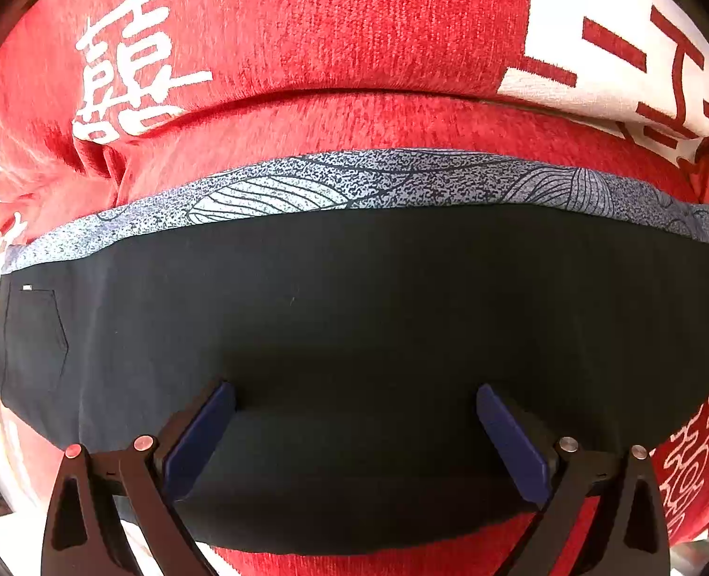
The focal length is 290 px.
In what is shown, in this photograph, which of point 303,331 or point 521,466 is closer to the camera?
point 521,466

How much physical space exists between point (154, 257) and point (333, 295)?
0.358 ft

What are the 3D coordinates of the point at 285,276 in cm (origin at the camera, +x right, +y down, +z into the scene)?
(-3.0, -0.5, 12.4)

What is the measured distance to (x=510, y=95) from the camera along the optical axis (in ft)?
0.456

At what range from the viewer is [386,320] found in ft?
0.375

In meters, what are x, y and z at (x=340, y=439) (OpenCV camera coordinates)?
(-0.005, 0.059, 0.103)

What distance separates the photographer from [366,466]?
97 millimetres

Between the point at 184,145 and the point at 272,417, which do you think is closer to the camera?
the point at 272,417

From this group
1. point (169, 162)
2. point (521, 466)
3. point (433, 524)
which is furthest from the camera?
point (169, 162)

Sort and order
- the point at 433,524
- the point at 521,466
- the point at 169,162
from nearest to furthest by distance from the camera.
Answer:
the point at 521,466 < the point at 433,524 < the point at 169,162

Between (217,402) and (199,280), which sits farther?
(199,280)

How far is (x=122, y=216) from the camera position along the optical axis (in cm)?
14.6

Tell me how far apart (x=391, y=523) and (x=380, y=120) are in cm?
21.2

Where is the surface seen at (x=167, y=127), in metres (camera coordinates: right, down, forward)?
(-0.153, -0.133, 0.176)

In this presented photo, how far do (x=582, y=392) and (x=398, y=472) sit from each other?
0.089 m

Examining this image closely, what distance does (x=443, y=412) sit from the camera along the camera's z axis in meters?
0.101

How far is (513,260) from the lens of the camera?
0.115 metres

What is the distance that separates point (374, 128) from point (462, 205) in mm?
79

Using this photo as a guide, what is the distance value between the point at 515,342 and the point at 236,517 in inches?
5.62

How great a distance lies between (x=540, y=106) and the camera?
5.69 inches

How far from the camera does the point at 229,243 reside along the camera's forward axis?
0.132 metres

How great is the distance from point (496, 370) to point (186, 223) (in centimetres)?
16.8

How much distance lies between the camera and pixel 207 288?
12.8 centimetres
